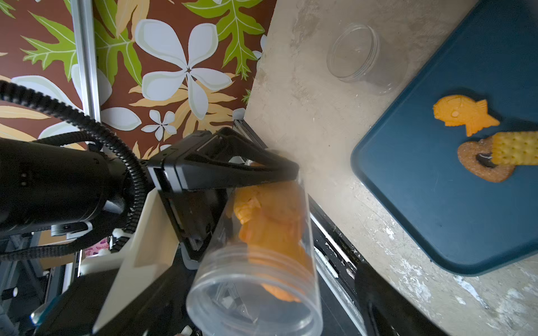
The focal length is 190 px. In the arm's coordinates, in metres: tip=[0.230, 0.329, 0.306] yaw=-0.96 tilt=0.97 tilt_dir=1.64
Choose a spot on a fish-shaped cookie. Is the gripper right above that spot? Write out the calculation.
Fish-shaped cookie: pixel (462, 115)
Spot straight below the gripper: (425, 202)
Offset right in the image ≈ 0.037 m
Offset up in the image ≈ 0.109 m
Image right, in the arm's axes = (cos(yaw), sin(yaw)) = (cos(-0.96), sin(-0.96)) = (0.574, -0.819)
Image up, in the arm's axes = (-sin(yaw), cos(yaw)) = (0.819, 0.574)
Move = offset right × image right + offset up × image up = 0.037 × (0.574, -0.819) + 0.109 × (0.819, 0.574) = (0.111, 0.032) m
Goal = tip + move = (0.230, 0.329) + (0.111, 0.032) = (0.341, 0.361) m
Length of the move = √(0.111² + 0.032²) = 0.116 m
Lined up (within 0.02 m)? 0.116 ≥ 0.02, so no
